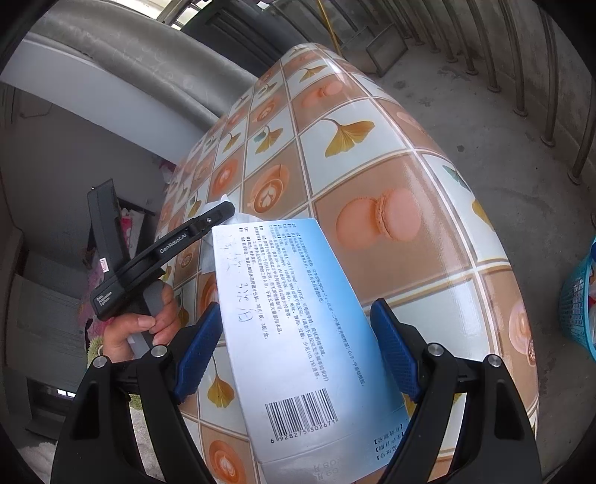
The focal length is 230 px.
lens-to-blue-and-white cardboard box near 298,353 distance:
9 centimeters
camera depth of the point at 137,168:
160 centimeters
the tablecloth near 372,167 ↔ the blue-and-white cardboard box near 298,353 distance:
13 centimeters
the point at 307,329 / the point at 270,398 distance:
4 centimeters
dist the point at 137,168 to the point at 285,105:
198 centimeters
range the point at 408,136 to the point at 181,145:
108 centimeters
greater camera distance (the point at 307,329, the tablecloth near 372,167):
The tablecloth near 372,167
